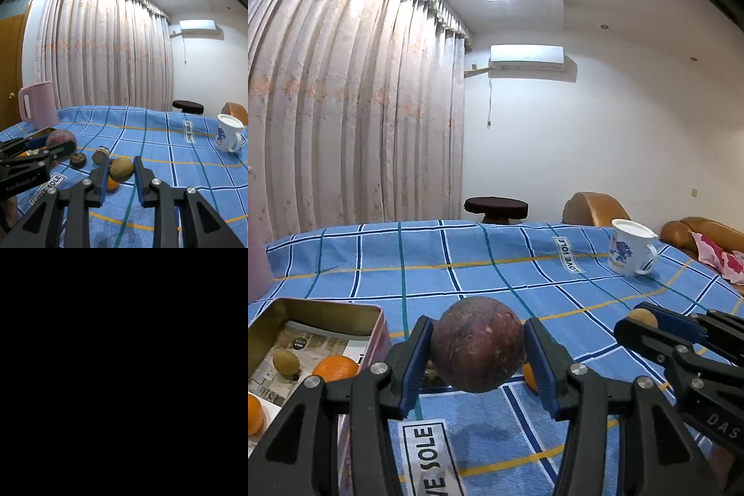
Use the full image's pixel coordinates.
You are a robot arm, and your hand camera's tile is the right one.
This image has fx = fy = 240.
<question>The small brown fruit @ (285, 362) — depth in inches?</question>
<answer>I'd estimate 5.1 inches.</answer>
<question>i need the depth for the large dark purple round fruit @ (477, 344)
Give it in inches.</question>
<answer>It's about 3.7 inches away.</answer>
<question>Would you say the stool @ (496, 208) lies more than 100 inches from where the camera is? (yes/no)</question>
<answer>No.</answer>
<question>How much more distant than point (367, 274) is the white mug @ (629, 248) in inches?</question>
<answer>Close to 2.9 inches.</answer>
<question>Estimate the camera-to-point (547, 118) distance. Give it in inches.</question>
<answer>I'd estimate 90.3 inches.</answer>
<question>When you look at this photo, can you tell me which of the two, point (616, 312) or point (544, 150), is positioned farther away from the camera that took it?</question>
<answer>The more distant is point (544, 150).</answer>
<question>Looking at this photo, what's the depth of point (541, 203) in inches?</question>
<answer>About 103.5 inches from the camera.</answer>
